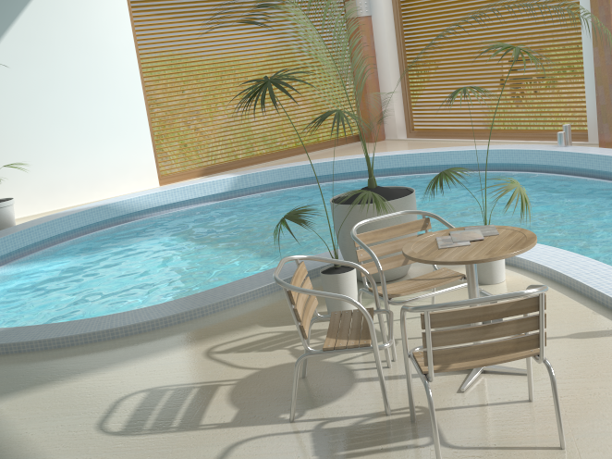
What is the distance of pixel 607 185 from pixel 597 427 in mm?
6641

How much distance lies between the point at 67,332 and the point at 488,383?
10.1ft

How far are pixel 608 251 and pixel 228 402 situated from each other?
13.4 ft

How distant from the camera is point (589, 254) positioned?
7056 millimetres

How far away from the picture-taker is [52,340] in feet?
19.0

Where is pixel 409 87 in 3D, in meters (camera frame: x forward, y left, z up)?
(14.27, -1.81, 2.49)

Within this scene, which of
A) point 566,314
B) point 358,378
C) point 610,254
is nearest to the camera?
point 358,378

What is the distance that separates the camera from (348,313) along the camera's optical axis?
4.50 m

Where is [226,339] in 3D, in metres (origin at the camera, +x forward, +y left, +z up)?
(5.48, 0.52, -0.72)

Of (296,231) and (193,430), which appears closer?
(193,430)

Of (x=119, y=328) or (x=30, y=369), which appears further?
(x=119, y=328)

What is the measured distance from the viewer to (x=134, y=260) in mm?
9240

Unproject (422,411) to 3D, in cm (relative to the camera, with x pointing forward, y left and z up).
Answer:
(403, -57, -90)

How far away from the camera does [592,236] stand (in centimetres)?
759

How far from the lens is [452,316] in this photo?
3.40m

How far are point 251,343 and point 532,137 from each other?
8.16m

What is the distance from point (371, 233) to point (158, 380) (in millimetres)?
1537

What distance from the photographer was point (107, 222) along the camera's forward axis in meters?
11.4

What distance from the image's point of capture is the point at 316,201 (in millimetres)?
11211

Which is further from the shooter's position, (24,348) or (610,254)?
(610,254)

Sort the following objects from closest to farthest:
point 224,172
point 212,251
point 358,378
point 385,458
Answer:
point 385,458, point 358,378, point 212,251, point 224,172

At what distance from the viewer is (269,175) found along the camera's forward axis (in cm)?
1240

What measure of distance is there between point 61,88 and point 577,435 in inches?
380
